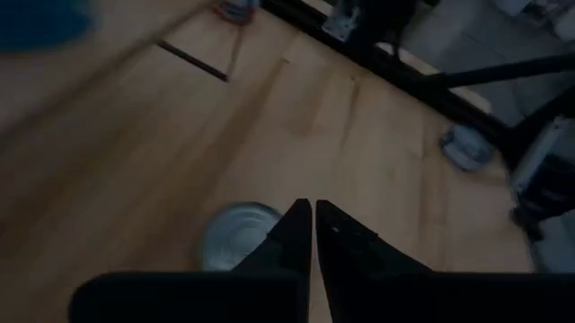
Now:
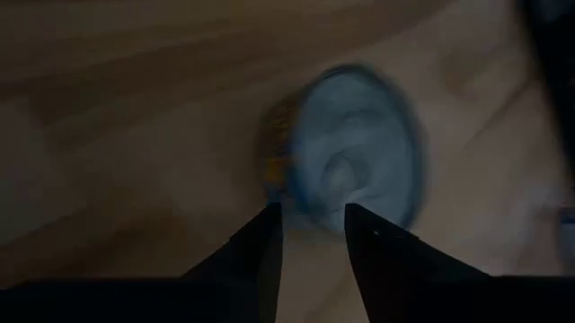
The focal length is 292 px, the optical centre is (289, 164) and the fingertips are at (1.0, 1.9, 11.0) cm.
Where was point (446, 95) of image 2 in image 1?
[303, 141]
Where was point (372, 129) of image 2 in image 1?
[247, 229]
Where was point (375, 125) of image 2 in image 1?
[248, 226]
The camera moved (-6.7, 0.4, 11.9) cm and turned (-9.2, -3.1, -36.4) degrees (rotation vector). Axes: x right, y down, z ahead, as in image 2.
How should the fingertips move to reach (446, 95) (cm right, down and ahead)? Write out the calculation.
In image 1: (303, 141)
Lens distortion: small
Without the rotation = (303, 141) rotated by (9.2, 3.1, 36.4) degrees = (344, 114)
Shift in x = 344 - 446 = -102 px
Pixels from centre = 344 - 289 = 55 px
Depth = (focal length * move right - pixels from centre * move ahead) / shift = (292 * (-6.7) - 55 * 11.9) / (-102) = (-1956.4 - 654.5) / (-102) = -2610.9 / (-102) = 25.6 cm
Right of the camera ~ 14.0 cm
Down from the camera ~ -6.1 cm
From the fingertips = (right, down, depth) - fingertips = (14.0, -6.1, 25.6) - (1.0, 1.9, 11.0) = (13.0, -8.0, 14.6) cm
Is that point where the fingertips would close? no
